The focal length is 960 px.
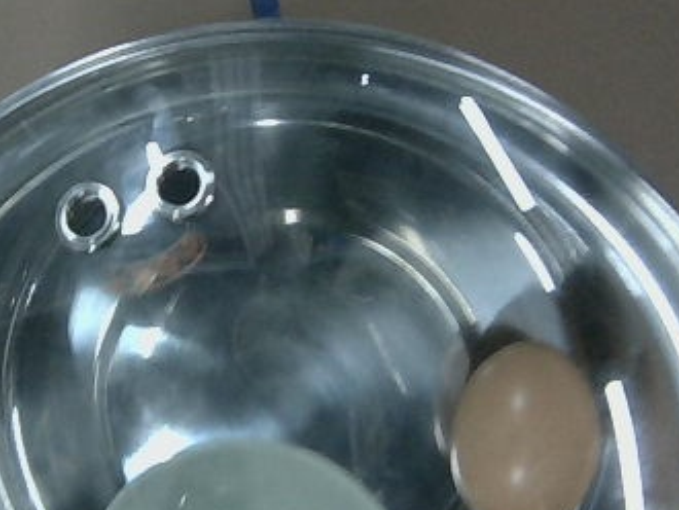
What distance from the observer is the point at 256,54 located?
22.0 cm

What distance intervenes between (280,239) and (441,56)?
106 mm

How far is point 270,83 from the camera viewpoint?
226 mm

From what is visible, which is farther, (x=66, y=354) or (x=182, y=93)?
(x=66, y=354)

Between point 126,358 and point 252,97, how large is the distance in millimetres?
120

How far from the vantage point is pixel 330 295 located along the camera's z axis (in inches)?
12.38

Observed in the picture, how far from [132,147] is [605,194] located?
117 mm

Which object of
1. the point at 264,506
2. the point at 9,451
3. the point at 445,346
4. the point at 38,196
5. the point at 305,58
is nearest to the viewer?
the point at 264,506

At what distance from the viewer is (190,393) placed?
0.32 m

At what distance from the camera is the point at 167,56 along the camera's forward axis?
21.9cm

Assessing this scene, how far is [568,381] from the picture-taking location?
29.8cm

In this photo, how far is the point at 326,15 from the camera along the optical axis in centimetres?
34.2

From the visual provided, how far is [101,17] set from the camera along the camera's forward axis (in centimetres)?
34.4

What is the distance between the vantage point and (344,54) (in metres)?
0.22

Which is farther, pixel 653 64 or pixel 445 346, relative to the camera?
pixel 653 64

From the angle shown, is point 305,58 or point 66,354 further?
point 66,354

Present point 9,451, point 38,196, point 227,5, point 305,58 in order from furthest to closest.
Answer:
point 227,5, point 9,451, point 38,196, point 305,58

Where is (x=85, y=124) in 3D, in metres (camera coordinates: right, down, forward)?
(-0.062, -0.032, 0.229)

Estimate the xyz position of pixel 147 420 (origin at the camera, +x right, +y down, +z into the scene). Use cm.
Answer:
(-6.5, 5.6, 32.0)

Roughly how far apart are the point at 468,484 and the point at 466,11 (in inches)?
6.32

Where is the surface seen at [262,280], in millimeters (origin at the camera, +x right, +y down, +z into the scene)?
(-25, 8, 310)

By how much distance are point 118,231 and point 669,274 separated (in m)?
0.15

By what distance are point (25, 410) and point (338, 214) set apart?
118mm
